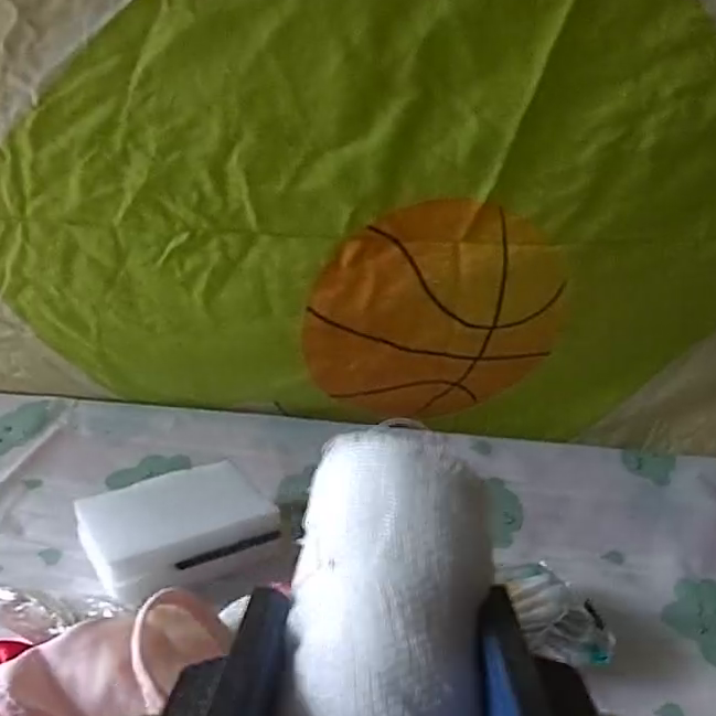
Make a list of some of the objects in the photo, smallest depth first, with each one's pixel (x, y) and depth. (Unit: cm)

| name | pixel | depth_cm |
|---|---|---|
| clear plastic bag | [556, 623] | 24.5 |
| white plastic box | [195, 526] | 28.9 |

